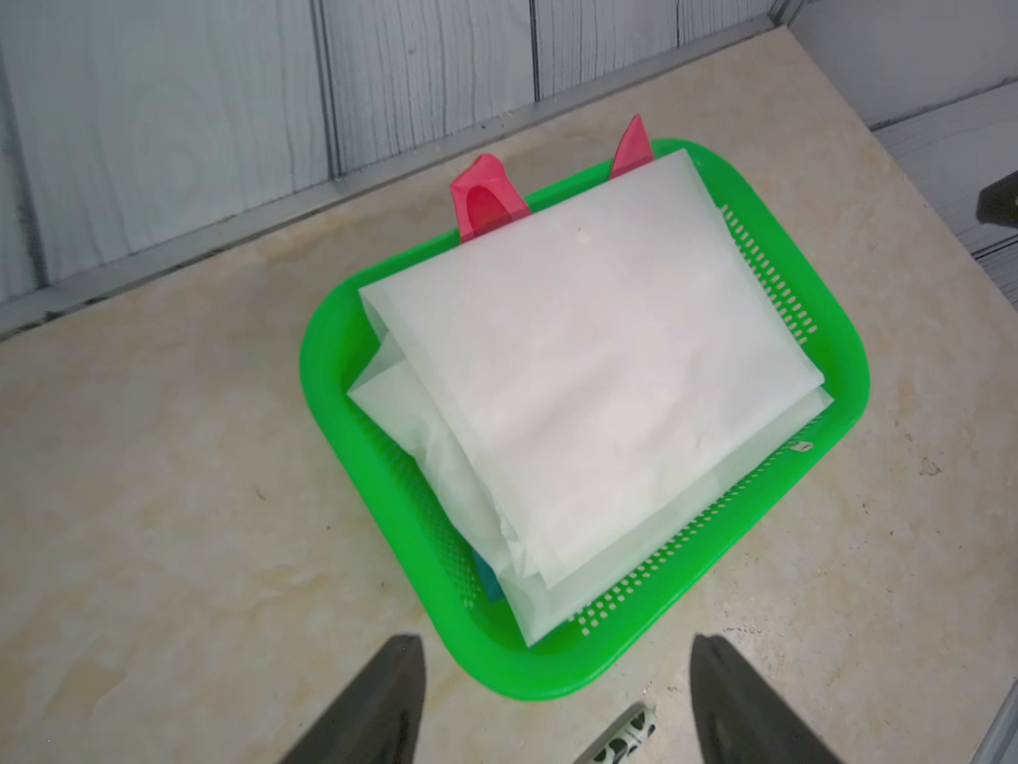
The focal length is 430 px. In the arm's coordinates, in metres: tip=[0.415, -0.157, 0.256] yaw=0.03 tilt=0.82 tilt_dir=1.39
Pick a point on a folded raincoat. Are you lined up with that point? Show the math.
Folded raincoat: at (580, 370)
Going straight down, the gripper lands at: (477, 583)
Error right in the image ≈ 0.055 m
Error up in the image ≈ 0.116 m
Image right, in the arm's axes = (cos(yaw), sin(yaw)) = (cos(0.03), sin(0.03)) = (1.000, 0.030)
Image up, in the arm's axes = (-sin(yaw), cos(yaw)) = (-0.030, 1.000)
Move = error right × image right + error up × image up = 0.055 × (1.000, 0.030) + 0.116 × (-0.030, 1.000) = (0.052, 0.118) m
Target = tip + move = (0.415, -0.157) + (0.052, 0.118) = (0.467, -0.039) m
Distance to move = √(0.052² + 0.118²) = 0.129 m
Lined up (within 0.02 m)? 0.129 ≥ 0.02, so no
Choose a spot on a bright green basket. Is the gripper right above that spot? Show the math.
Bright green basket: at (319, 357)
Going straight down, the gripper lands at: (477, 583)
Error right in the image ≈ -0.099 m
Error up in the image ≈ 0.118 m
Image right, in the arm's axes = (cos(yaw), sin(yaw)) = (cos(0.03), sin(0.03)) = (1.000, 0.030)
Image up, in the arm's axes = (-sin(yaw), cos(yaw)) = (-0.030, 1.000)
Move = error right × image right + error up × image up = -0.099 × (1.000, 0.030) + 0.118 × (-0.030, 1.000) = (-0.103, 0.115) m
Target = tip + move = (0.415, -0.157) + (-0.103, 0.115) = (0.312, -0.042) m
Distance to move = √((-0.103)² + 0.115²) = 0.154 m
Lined up (within 0.02 m)? 0.154 ≥ 0.02, so no
